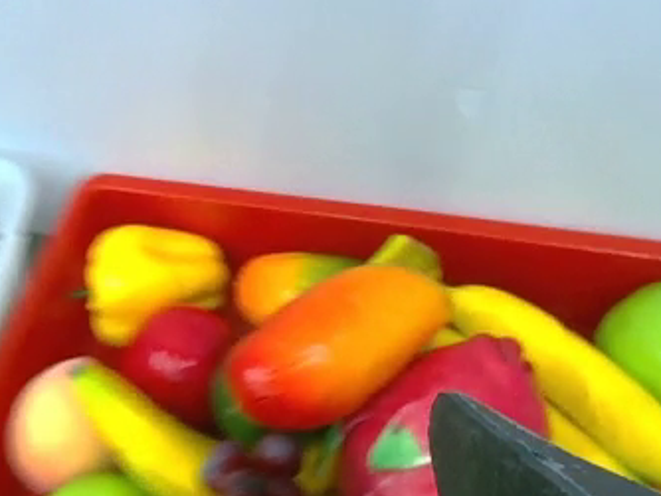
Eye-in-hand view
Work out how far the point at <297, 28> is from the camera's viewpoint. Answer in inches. Looks like 15.9 in.
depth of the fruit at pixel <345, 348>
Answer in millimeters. About 344 mm.
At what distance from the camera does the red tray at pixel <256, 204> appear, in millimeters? 492 mm from the camera.
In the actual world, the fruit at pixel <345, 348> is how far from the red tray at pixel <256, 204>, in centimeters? About 17.2 cm apart.
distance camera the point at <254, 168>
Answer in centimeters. 49.2 cm.
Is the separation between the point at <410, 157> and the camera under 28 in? yes
